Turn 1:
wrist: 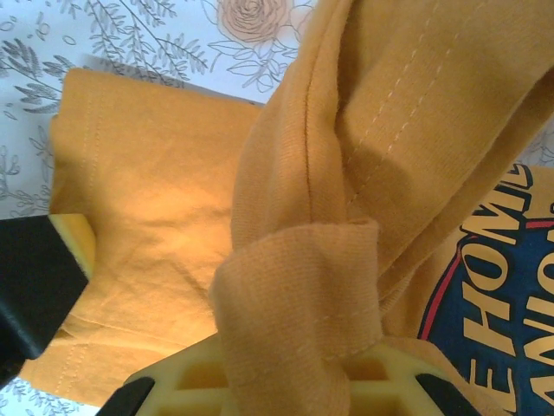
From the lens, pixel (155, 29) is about 0.185 m away.
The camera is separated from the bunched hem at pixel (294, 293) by 0.060 m.
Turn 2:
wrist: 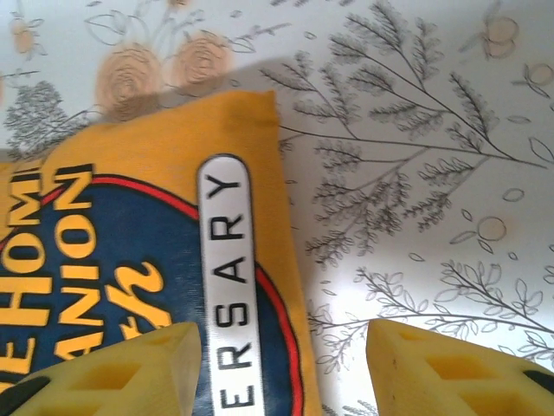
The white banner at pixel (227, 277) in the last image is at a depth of 0.116 m.
